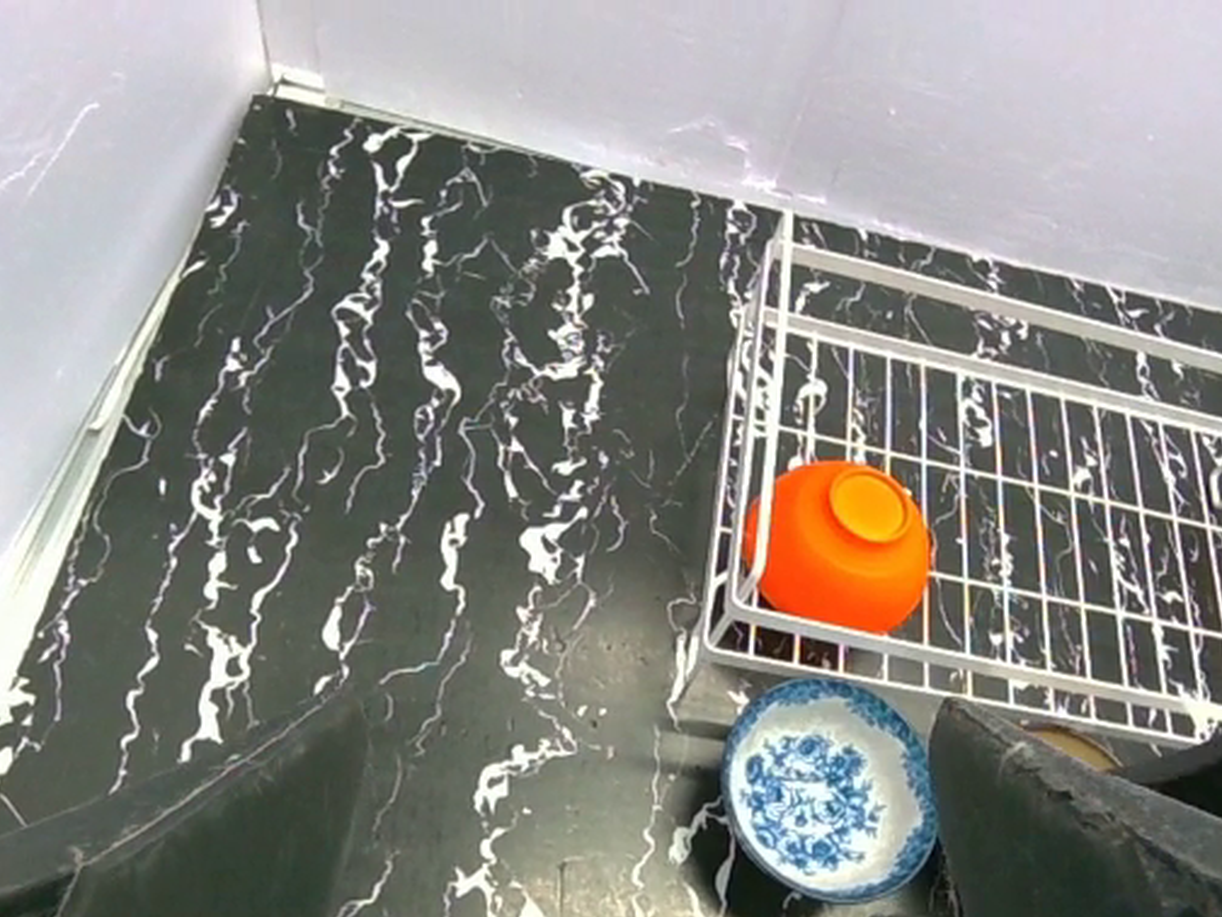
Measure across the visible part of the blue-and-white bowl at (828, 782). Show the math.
Real size ≈ 11.5 cm
Opposite edges: (830, 680), (830, 901)
Size in pixels = 901 − 680 = 221 px
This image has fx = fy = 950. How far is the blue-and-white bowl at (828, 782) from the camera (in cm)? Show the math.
Distance from the camera = focal length × real size ÷ size in pixels = 950 × 11.5 ÷ 221 = 49.4 cm
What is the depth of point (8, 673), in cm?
48.1
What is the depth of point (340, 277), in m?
0.638
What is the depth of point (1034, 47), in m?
0.655
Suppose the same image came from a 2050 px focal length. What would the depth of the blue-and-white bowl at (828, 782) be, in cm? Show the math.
Distance from the camera = focal length × real size ÷ size in pixels = 2050 × 11.5 ÷ 221 = 106.7 cm
